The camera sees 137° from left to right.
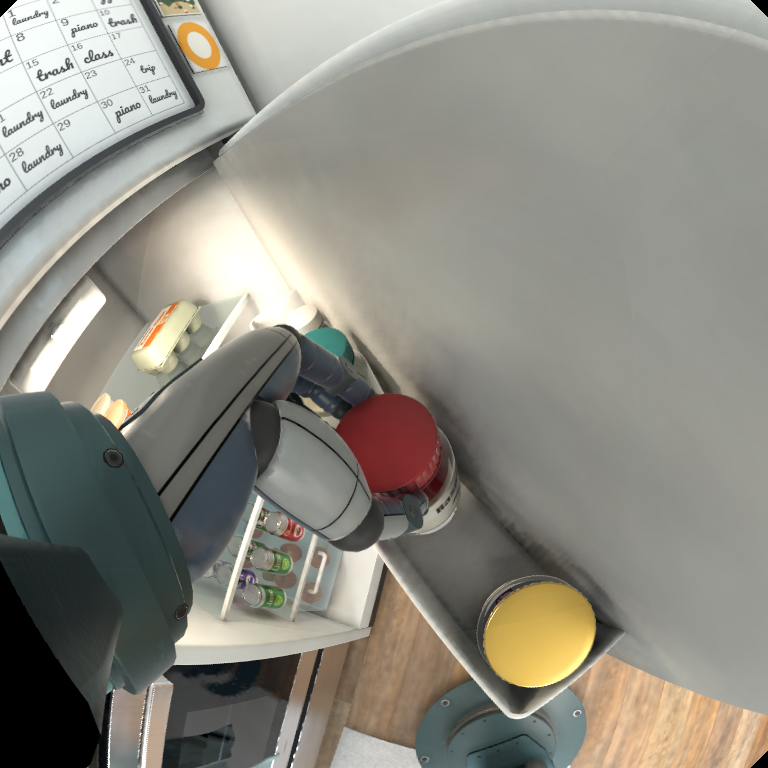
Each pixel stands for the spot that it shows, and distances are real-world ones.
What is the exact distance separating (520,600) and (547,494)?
6.1 centimetres

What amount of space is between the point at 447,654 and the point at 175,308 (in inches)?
47.53

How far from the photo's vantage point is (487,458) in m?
0.152

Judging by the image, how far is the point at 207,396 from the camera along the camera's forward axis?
0.068m

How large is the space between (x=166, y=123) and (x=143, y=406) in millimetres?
327

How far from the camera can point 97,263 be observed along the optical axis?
1.869 feet

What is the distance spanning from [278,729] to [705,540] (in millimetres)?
1038

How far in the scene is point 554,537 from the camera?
131 mm

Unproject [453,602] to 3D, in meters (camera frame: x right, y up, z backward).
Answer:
(0.055, -0.174, -0.209)

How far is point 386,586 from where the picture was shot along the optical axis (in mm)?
964

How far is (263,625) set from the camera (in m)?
0.537

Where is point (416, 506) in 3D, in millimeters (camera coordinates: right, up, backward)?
(15, -55, -135)

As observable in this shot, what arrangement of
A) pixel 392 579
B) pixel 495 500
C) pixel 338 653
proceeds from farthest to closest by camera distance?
pixel 392 579 → pixel 338 653 → pixel 495 500

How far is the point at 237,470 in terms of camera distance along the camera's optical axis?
2.52 inches

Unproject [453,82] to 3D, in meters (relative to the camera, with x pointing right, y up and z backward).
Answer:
(0.010, 0.045, -0.032)

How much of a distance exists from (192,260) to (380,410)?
0.585 m

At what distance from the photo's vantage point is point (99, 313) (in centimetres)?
60.7

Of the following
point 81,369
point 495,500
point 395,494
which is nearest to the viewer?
point 395,494

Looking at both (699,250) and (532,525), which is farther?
(532,525)

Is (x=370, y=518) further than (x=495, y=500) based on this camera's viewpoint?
No

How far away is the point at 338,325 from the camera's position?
0.980 feet

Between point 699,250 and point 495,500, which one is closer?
point 699,250

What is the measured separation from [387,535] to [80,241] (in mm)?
384
